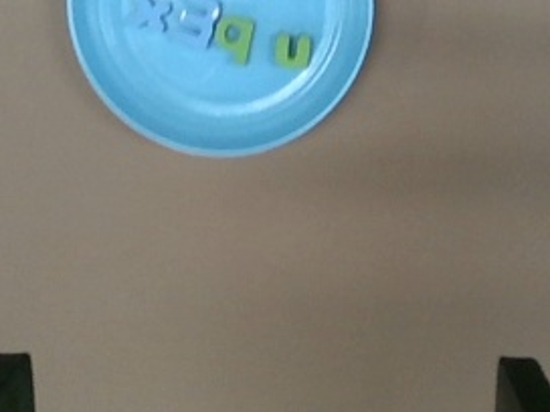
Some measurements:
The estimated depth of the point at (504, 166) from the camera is 0.568 m.
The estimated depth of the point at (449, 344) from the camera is 0.614 m.
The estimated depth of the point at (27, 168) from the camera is 0.565 m.
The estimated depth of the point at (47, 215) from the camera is 0.576 m.
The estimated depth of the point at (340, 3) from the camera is 0.517 m.
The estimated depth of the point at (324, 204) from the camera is 0.576 m.
